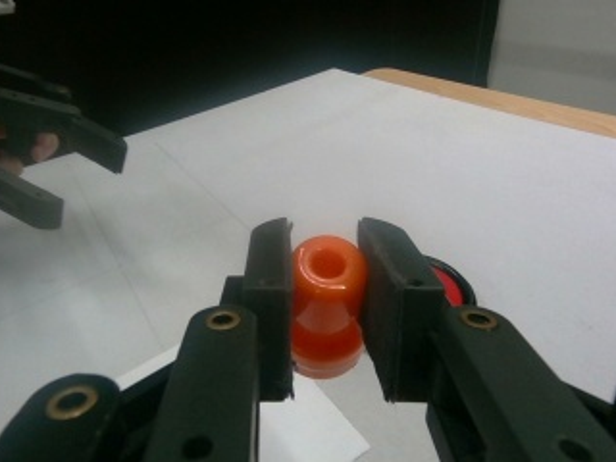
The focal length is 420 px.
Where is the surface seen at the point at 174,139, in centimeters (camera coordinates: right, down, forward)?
(-15.1, -10.3, 46.1)

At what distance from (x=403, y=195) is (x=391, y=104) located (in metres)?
0.193

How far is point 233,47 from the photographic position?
2.449 feet

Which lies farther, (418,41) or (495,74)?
(495,74)

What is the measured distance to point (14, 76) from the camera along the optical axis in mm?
253

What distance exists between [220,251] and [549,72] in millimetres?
1699

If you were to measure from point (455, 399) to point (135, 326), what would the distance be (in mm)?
217

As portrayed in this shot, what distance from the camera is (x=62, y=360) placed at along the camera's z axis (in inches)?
8.92

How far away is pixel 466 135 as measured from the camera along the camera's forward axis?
0.397 metres

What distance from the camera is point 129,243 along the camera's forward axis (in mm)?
313

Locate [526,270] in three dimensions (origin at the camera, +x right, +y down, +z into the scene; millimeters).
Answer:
(126, 23, 247)

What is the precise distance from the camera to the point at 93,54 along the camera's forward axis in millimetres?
581

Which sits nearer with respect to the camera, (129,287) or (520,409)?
(520,409)

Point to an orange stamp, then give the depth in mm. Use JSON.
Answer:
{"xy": [324, 297], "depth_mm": 90}

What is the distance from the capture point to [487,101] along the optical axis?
50.2cm

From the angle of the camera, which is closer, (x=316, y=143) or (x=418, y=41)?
(x=316, y=143)

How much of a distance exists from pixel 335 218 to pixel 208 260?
97 millimetres

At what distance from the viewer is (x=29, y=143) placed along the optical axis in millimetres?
260
